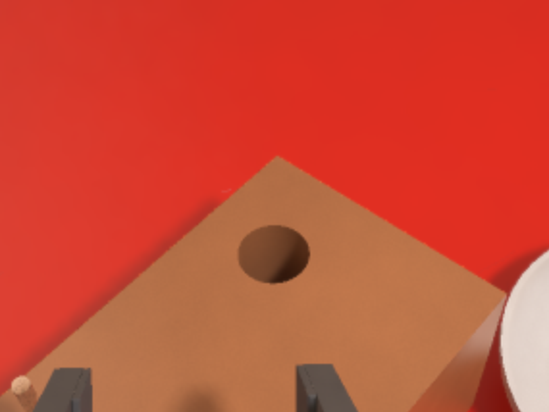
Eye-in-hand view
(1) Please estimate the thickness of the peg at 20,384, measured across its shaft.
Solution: 0.004 metres.
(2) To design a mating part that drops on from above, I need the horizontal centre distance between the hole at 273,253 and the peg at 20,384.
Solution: 0.084 metres.
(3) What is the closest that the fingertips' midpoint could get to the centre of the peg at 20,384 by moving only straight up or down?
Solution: 0.045 metres.
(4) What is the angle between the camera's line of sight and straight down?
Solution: 40 degrees.
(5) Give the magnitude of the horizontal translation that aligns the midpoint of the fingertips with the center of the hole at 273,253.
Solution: 0.081 metres.
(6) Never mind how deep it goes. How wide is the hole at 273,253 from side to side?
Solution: 0.022 metres.
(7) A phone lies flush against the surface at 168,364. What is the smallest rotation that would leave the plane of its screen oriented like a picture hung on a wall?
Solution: 90 degrees.
